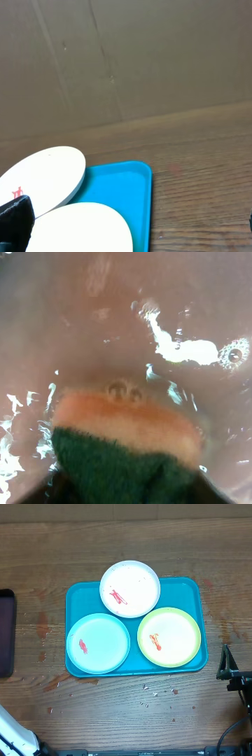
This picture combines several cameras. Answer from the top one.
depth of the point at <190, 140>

The point at <190, 140> sits 47.0 centimetres from the camera.

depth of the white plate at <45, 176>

The white plate at <45, 176> sits 48.1 centimetres from the camera.

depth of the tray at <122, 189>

The tray at <122, 189> sits 38.9 centimetres from the camera.

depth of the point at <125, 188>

The point at <125, 188> sits 38.8 centimetres from the camera.

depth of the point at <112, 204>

The point at <112, 204> sits 36.3 centimetres from the camera.

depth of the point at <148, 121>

The point at <148, 121> sits 60.4 centimetres from the camera.

